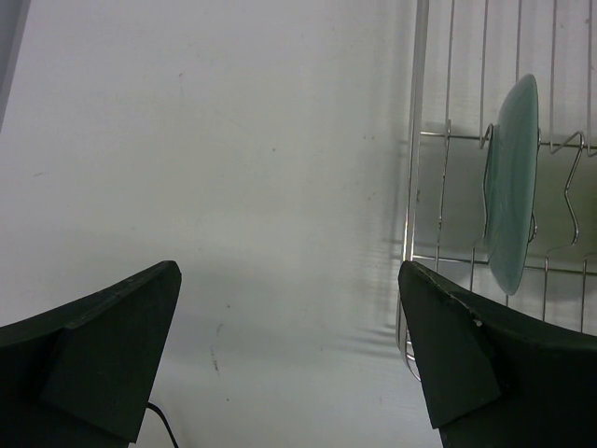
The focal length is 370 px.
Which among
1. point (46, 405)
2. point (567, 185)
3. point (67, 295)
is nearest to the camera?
point (46, 405)

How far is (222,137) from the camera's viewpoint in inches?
13.89

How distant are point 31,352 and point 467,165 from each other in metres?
0.344

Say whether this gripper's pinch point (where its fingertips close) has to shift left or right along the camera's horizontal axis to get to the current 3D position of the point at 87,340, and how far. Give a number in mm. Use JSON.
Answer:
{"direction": "left", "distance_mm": 46}

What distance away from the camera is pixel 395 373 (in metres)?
0.319

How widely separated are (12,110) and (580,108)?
55.6 centimetres

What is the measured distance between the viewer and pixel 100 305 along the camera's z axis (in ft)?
0.312

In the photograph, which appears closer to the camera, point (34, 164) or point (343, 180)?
point (343, 180)

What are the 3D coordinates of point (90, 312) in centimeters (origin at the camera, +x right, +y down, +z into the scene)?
(-5.3, 2.1, 9.1)

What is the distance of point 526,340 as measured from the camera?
0.067 m

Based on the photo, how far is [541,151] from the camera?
32.7 cm

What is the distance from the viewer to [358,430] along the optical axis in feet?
1.037

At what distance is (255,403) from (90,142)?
299mm

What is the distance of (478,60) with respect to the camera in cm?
34.2

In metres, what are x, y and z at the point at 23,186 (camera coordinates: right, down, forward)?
(-0.279, -0.043, 0.362)

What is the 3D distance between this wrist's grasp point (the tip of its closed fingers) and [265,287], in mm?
191

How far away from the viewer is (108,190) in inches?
13.98

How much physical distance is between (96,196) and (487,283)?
376mm

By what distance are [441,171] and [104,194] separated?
323 millimetres

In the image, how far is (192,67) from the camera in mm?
363

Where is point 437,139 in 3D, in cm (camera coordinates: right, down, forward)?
(12.7, -8.3, 33.7)

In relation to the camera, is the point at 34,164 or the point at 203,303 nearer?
the point at 203,303

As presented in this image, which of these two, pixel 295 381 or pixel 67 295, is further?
pixel 67 295

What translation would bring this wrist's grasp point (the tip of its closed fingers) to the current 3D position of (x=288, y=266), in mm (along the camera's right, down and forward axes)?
(-5, 18, 186)

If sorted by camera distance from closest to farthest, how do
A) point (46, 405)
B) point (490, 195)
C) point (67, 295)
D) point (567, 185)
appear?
point (46, 405) < point (490, 195) < point (567, 185) < point (67, 295)

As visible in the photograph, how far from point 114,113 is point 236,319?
239mm

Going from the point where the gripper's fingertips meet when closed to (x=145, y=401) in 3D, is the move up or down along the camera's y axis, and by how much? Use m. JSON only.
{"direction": "down", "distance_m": 0.040}
